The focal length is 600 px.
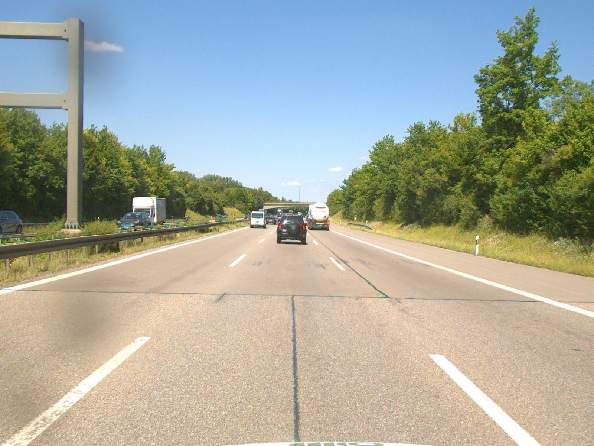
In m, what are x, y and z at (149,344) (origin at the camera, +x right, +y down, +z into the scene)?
(-1.71, 1.34, 6.97)

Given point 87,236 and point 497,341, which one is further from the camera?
point 87,236

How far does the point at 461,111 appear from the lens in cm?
6973

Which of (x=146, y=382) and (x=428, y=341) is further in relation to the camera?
(x=428, y=341)

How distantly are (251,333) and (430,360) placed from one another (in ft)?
7.77

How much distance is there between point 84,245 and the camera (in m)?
19.5

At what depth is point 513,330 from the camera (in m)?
8.27

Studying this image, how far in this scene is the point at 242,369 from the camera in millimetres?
6003

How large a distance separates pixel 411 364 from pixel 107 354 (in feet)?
10.7

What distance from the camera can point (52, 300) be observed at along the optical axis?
411 inches

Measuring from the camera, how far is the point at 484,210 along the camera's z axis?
150ft

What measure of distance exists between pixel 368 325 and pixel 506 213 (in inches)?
1298

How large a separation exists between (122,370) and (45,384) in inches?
29.8

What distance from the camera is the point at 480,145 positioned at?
1801 inches

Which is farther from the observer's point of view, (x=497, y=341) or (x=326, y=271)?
(x=326, y=271)

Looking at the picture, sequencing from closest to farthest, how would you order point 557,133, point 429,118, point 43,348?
1. point 43,348
2. point 557,133
3. point 429,118

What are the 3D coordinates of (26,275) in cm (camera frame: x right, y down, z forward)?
(-613, 114, 1368)

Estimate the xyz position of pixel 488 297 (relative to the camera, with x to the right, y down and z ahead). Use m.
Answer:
(3.78, 1.41, 11.79)

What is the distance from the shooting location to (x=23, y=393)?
5.08 metres

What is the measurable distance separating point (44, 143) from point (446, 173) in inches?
1735

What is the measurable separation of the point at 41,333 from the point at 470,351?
5244 millimetres

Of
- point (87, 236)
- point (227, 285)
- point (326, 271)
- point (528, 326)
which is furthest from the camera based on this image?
point (87, 236)

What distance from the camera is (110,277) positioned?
1435 centimetres
